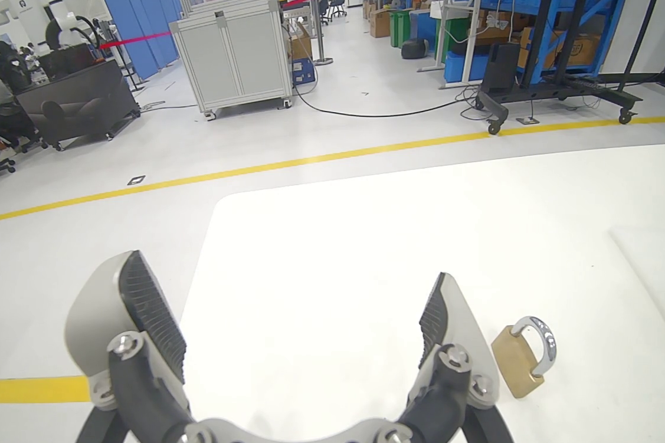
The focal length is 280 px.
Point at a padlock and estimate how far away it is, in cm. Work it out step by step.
Location: (518, 363)
Edge pixels: (511, 325), (542, 382)
Size in pixels = √((542 - 511)² + (382 - 325)²) = 65 px
Real size ≈ 4.3 cm
Depth = focal length · real size / size in pixels = 280 · 4.3 / 65 = 18.5 cm
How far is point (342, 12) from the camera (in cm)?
619.3
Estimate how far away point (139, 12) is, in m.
5.033
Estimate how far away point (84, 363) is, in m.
0.081
